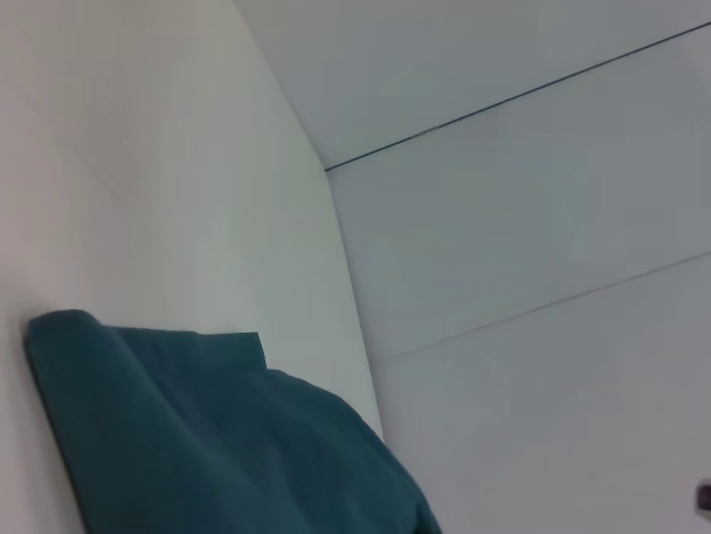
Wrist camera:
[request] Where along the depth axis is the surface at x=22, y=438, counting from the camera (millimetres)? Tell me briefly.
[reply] The z-distance from the camera to the surface at x=22, y=438 is 264 millimetres.
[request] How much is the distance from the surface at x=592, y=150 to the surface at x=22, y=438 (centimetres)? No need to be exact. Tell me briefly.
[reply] Measured point to point, the surface at x=592, y=150 and the surface at x=22, y=438 are 96 centimetres apart.
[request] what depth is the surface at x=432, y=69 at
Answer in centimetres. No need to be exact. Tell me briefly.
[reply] Along the camera's viewing axis, the surface at x=432, y=69 is 109 centimetres out.
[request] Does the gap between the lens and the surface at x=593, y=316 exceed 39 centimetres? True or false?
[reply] true
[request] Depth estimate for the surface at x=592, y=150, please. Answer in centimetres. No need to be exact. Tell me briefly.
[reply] From the lens, the surface at x=592, y=150 is about 107 centimetres away.
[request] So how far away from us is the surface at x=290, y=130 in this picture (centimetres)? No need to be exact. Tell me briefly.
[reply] Measured from the camera, the surface at x=290, y=130 is 102 centimetres away.
